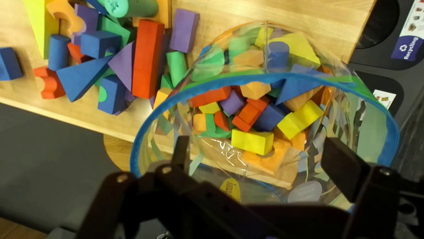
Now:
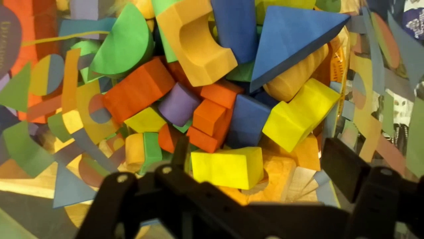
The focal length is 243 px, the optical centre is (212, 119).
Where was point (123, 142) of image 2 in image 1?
[192, 117]
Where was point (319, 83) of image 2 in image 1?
[313, 103]
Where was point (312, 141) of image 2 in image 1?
[302, 134]
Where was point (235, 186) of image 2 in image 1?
[255, 152]
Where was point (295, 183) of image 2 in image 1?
[288, 155]
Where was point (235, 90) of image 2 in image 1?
[267, 101]
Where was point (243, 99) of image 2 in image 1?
[270, 108]
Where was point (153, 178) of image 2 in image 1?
on the gripper
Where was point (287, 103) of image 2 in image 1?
[293, 112]
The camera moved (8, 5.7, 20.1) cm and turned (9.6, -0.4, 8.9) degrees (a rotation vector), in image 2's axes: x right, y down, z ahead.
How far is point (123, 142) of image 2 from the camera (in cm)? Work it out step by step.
Match in image 1: (192, 117)
Lens distortion: small
Corrected for the turn = (192, 117) rotated by (-9.6, 0.4, -8.9) degrees = (197, 161)
Disparity in x = 197 - 123 = 74 px
Pixels from centre = 197 - 212 = -15 px
Depth = (focal length * move right - pixels from centre * move ahead) / disparity = (243 * 8 - (-15) * 20.1) / 74 = (1944 - (-301.5)) / 74 = 2245.5 / 74 = 30.3 cm
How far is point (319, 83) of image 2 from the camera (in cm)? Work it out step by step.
Match in image 1: (313, 103)
Lens distortion: small
Corrected for the turn = (313, 103) rotated by (-9.6, 0.4, -8.9) degrees = (314, 128)
Disparity in y = 128 - 83 = 45 px
Pixels from centre = 128 - 119 = 9 px
Depth = (focal length * move down - pixels from centre * move ahead) / disparity = (243 * 5.7 - 9 * 20.1) / 45 = (1385.1 - 180.9) / 45 = 1204.2 / 45 = 26.8 cm
